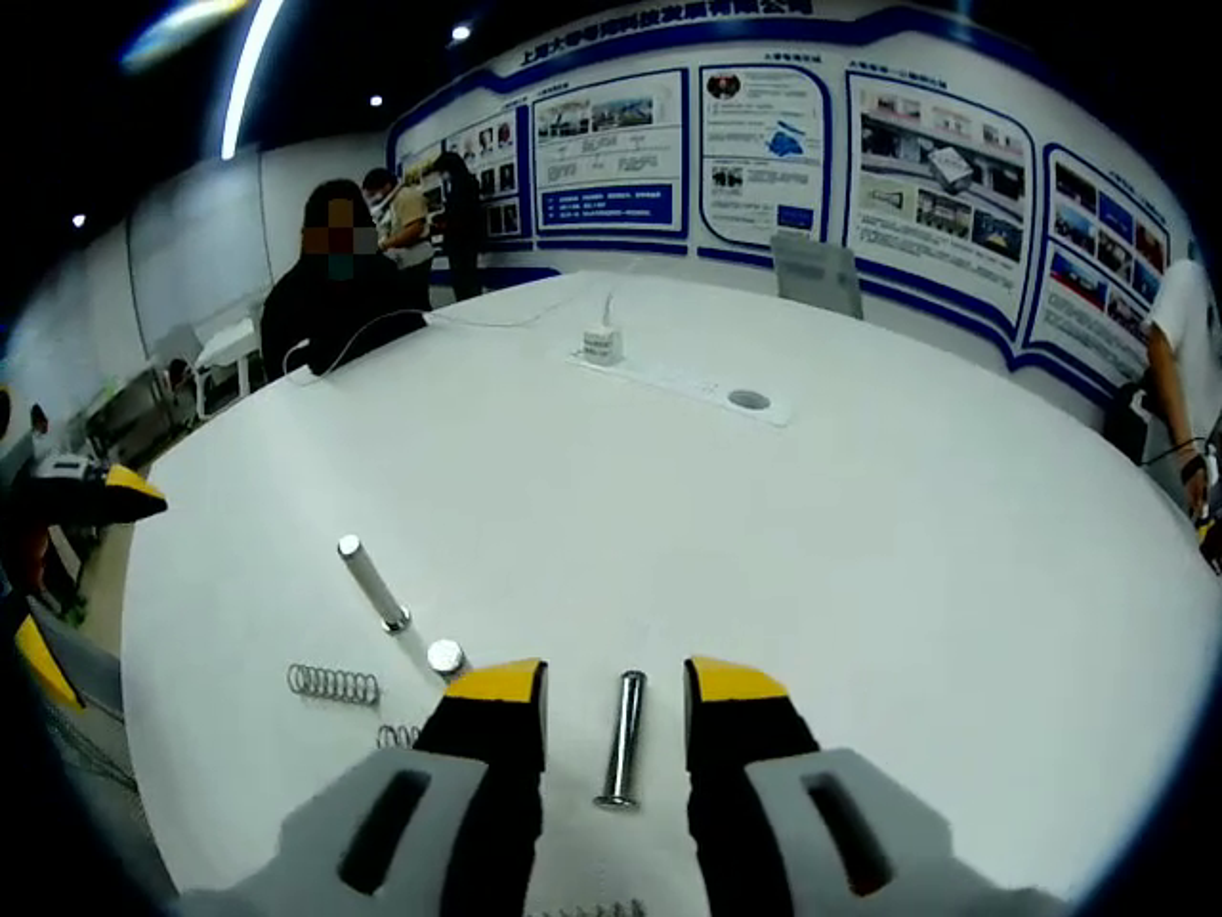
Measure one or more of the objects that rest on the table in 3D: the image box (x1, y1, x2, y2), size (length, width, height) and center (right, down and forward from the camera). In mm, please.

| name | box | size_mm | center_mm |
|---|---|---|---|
| metal pin | [338, 535, 411, 634] | [13, 11, 57] | [-110, 61, 157] |

